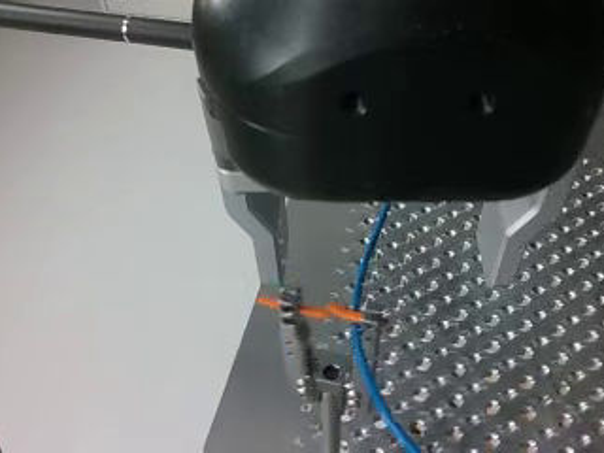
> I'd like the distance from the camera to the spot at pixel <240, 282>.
Approx. 40.3 centimeters
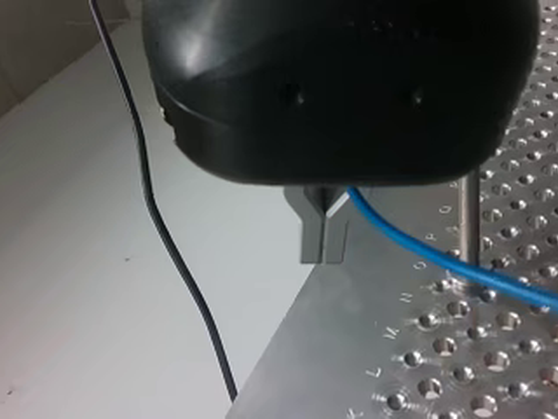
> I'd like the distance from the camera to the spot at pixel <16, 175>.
Approx. 187.0 centimeters
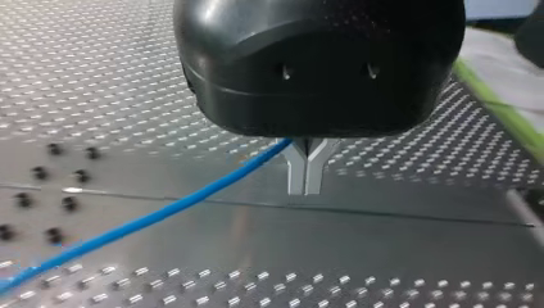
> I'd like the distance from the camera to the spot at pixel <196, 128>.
Approx. 39.2 centimeters
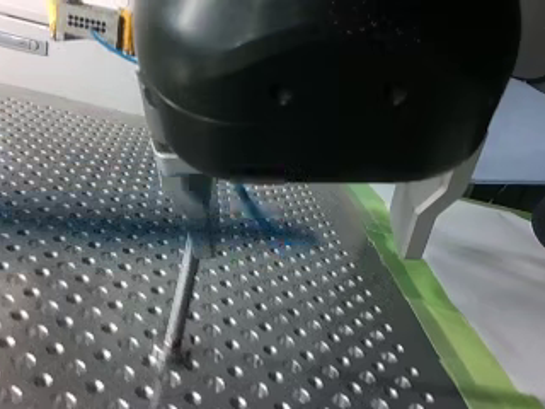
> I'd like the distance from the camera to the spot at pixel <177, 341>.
Approx. 23.7 centimeters
